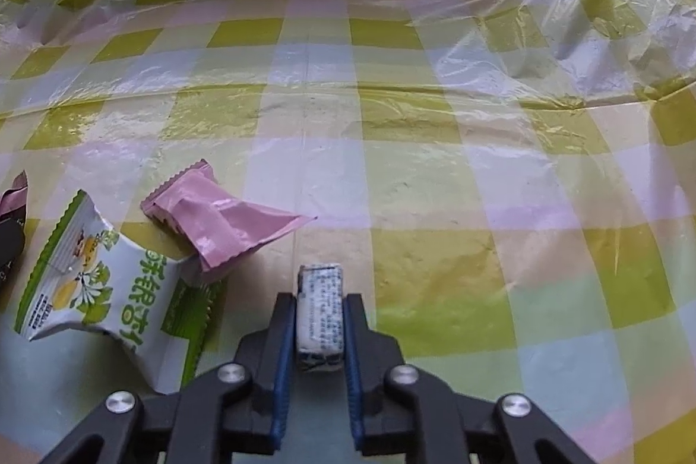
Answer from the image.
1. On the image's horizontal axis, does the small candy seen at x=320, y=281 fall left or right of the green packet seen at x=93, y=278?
right
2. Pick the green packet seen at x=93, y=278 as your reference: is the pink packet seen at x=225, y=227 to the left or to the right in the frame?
right
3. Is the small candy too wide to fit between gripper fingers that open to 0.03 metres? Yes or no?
no
